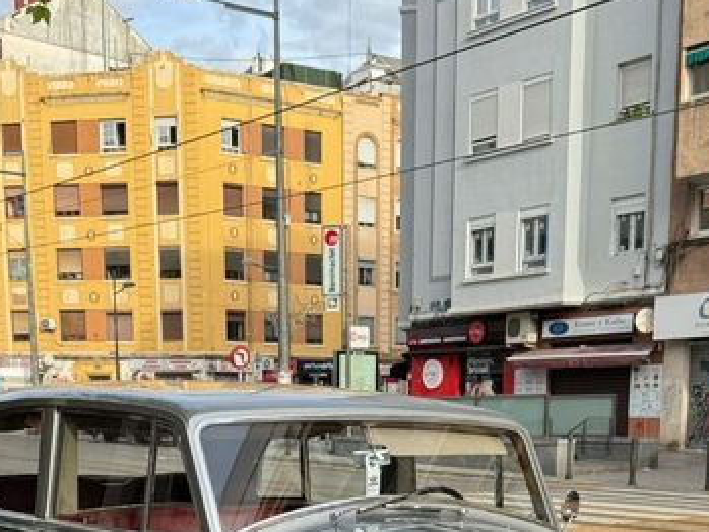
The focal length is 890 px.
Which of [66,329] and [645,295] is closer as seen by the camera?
[645,295]

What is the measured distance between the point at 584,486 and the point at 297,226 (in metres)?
29.2

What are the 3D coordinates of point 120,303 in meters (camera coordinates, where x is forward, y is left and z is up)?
(39.38, 10.42, -1.67)

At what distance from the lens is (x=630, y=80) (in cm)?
2041

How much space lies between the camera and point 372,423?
3046 millimetres

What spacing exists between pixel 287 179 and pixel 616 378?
23.7m

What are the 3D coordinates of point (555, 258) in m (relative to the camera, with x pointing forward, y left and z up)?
(21.38, -4.75, 0.17)

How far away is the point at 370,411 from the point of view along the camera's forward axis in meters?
3.07

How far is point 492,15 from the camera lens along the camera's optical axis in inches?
907

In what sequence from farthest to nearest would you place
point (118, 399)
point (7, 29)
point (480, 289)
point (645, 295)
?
point (7, 29) → point (480, 289) → point (645, 295) → point (118, 399)

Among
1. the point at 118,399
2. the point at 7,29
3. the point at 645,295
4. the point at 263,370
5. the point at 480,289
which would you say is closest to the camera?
the point at 118,399

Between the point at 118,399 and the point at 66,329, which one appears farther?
the point at 66,329

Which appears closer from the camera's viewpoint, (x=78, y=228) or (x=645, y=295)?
(x=645, y=295)

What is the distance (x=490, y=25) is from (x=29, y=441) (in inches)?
832

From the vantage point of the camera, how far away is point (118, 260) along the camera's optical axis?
39496mm

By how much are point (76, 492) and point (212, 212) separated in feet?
123

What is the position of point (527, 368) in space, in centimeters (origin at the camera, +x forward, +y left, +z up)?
(2254, -429, -255)

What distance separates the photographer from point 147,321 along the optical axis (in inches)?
1551

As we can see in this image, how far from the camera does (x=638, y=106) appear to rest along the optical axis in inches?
795

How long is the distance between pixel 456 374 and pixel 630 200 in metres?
7.13

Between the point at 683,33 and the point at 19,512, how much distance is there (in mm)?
18539

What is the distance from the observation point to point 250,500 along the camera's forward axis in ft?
8.94

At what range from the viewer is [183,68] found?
130 feet
